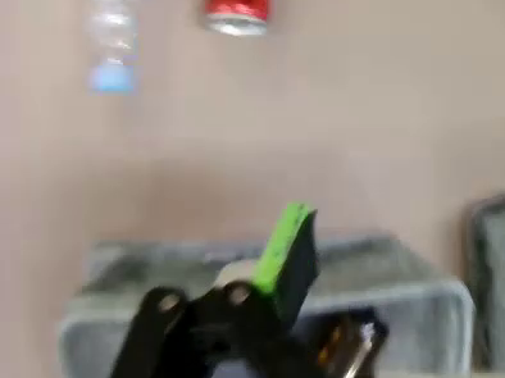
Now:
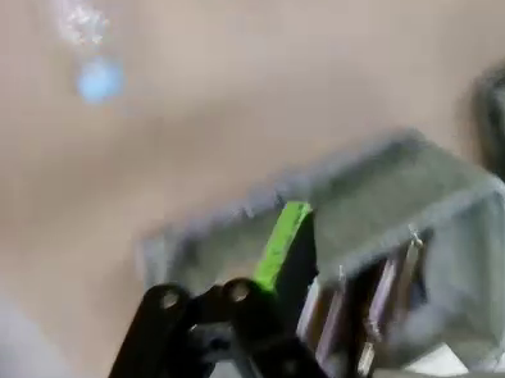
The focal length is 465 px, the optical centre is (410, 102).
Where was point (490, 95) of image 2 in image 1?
[479, 221]
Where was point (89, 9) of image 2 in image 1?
[123, 14]
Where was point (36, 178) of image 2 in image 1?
[23, 148]
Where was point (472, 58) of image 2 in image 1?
[467, 181]
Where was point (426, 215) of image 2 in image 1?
[372, 294]
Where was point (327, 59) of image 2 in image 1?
[321, 141]
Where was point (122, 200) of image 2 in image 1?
[91, 202]
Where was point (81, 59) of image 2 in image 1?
[100, 56]
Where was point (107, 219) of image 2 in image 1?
[70, 214]
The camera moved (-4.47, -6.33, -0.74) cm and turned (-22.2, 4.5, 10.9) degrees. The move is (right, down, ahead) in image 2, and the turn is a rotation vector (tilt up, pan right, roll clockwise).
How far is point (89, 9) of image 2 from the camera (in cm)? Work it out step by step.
Match in image 1: (123, 14)
Lens distortion: too large to triangulate
Depth by eye ≈ 24.3 cm
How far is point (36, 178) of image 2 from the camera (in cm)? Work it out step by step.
Match in image 1: (23, 148)
Lens distortion: too large to triangulate
Depth by eye ≈ 26.0 cm
